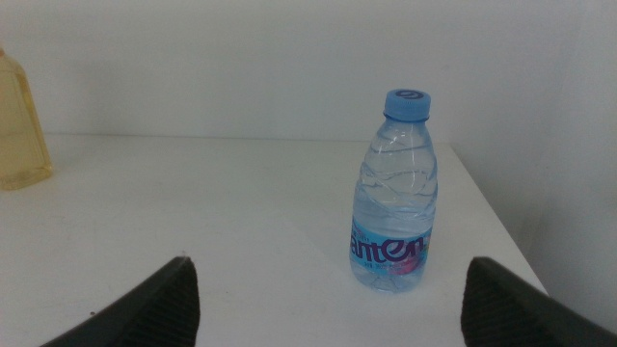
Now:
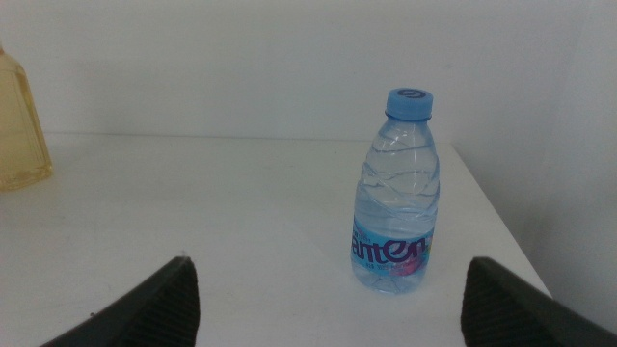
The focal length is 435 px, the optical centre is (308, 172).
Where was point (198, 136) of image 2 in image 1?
[197, 136]
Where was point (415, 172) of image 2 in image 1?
[413, 172]
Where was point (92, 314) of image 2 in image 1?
[92, 313]
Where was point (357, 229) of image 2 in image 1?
[355, 229]
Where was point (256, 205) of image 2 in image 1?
[256, 205]
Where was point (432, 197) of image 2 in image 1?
[430, 196]
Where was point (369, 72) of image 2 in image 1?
[368, 73]
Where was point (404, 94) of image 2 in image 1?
[402, 95]
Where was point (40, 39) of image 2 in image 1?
[39, 39]
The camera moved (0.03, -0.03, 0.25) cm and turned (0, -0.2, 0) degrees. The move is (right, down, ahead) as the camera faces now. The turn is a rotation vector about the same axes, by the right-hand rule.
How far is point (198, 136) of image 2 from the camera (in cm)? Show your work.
Match in image 1: (197, 136)
Lens distortion: small
Corrected for the turn = (197, 136) rotated by (0, 0.2, 0) degrees = (199, 136)
Shift in x = 199 − 198 = 1 px, too small to triangulate
Depth by eye ≈ 65.7 cm
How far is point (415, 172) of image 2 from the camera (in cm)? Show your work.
Match in image 1: (413, 172)
Lens distortion: small
Corrected for the turn = (413, 172) rotated by (0, 0.2, 0) degrees = (415, 172)
Shift in x = 415 − 415 = 0 px, too small to triangulate
Depth by eye ≈ 32.2 cm
